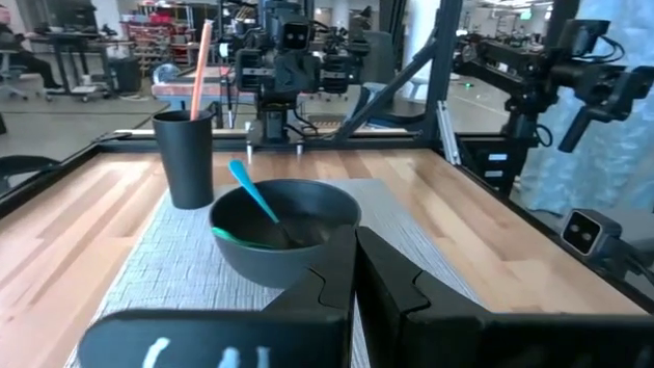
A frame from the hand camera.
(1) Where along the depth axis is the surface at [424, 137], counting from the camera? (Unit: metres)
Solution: The depth is 0.790 m.
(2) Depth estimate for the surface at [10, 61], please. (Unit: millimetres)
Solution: It's 3701 mm away.
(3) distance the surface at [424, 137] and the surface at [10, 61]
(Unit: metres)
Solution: roughly 4.881 m
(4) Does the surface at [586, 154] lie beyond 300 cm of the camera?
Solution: no
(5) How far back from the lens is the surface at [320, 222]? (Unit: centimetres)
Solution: That's 40.1 cm.
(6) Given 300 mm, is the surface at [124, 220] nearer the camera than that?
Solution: no
